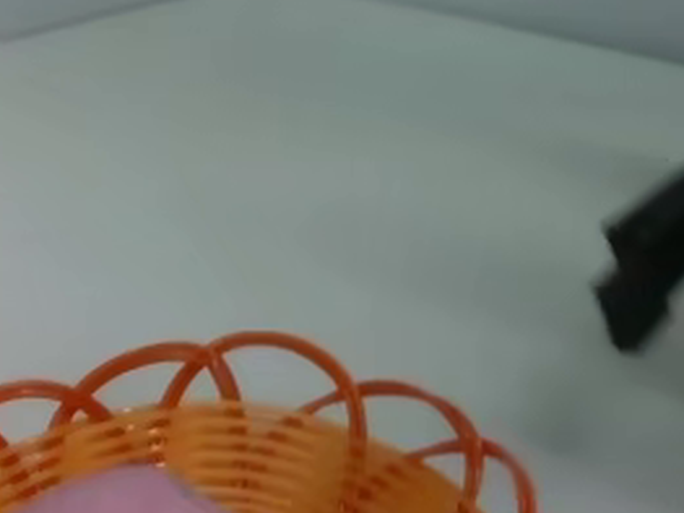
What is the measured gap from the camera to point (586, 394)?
448 mm

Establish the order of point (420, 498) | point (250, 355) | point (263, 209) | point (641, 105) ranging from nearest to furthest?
point (420, 498)
point (250, 355)
point (263, 209)
point (641, 105)

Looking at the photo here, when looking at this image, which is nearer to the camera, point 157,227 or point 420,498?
point 420,498

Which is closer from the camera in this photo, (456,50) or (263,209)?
(263,209)

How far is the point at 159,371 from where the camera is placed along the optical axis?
0.431 metres

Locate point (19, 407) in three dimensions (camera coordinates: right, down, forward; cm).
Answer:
(-8.2, 3.8, 40.6)

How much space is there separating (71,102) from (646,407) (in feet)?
0.994

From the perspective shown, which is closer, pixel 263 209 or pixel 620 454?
pixel 620 454

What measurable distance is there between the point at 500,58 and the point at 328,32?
8.9 cm

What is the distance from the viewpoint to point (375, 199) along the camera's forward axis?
57.8 cm

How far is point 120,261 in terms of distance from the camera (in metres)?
0.501

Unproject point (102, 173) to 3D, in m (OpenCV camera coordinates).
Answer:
(-0.087, -0.030, 0.574)

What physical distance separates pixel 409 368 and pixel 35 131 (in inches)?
8.85

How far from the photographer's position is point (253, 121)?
0.654 m

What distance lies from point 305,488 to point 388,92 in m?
0.390

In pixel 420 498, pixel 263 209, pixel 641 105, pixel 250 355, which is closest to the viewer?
pixel 420 498

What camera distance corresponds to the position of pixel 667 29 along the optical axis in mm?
831

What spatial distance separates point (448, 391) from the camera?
44.1cm

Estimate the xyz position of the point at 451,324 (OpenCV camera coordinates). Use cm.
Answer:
(3.3, 2.0, 48.3)

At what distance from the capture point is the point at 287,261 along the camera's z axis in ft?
1.685

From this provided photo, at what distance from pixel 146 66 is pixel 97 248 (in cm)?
22.1

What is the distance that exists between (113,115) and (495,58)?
0.232 metres

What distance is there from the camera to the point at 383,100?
0.704 metres
